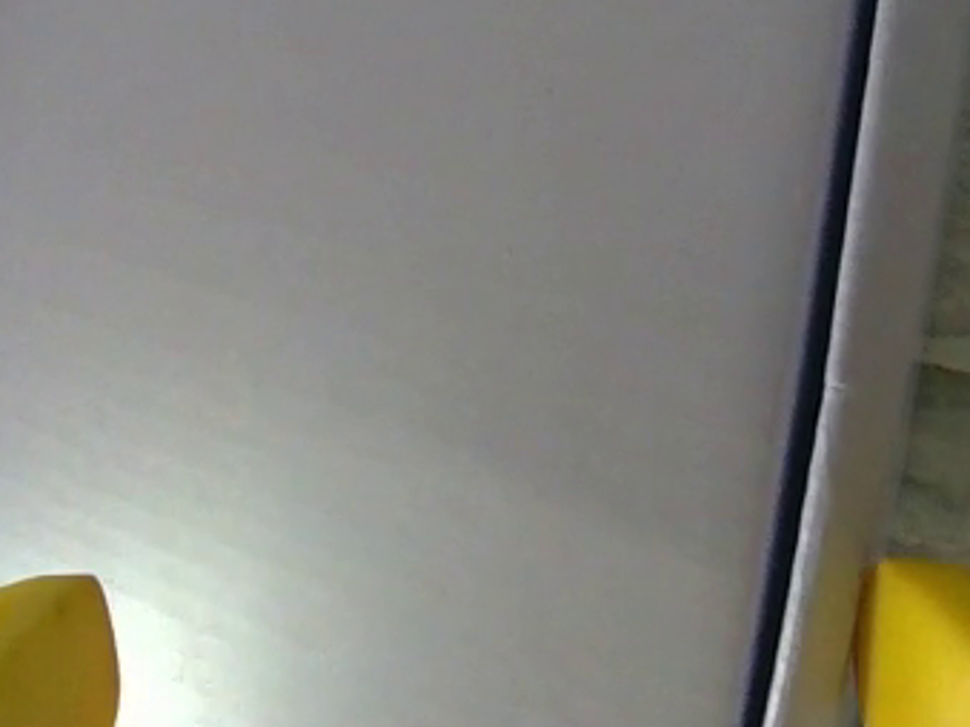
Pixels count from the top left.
How far are the tips of the gripper jaws from the box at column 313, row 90? Round it. Reply in plain English.

Roughly 5 cm.

